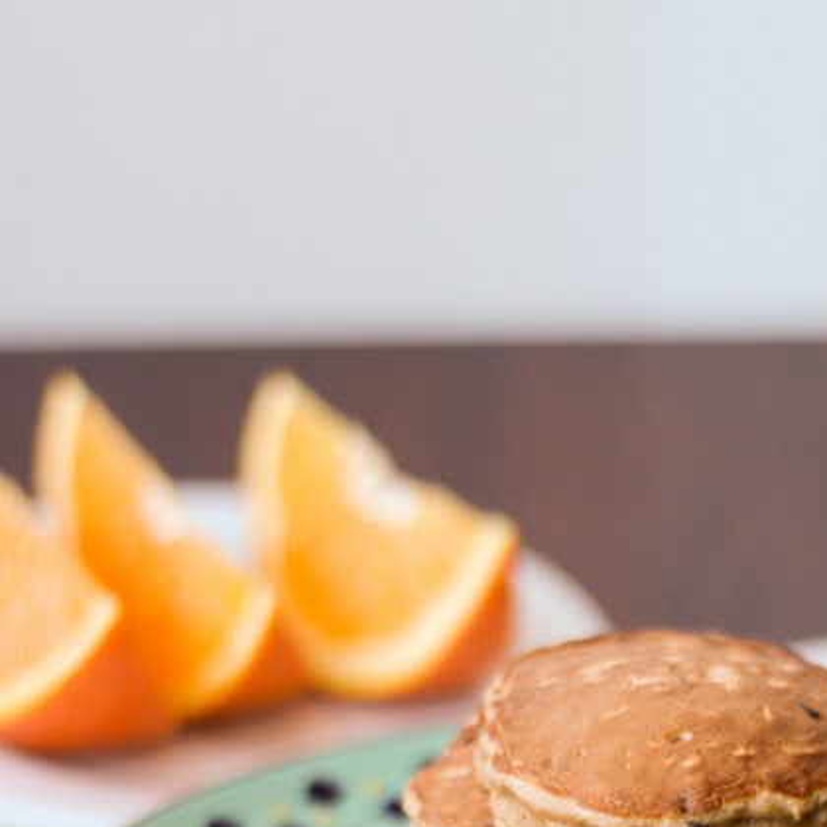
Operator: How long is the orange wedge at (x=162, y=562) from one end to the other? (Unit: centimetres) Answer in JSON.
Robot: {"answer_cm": 8.0}
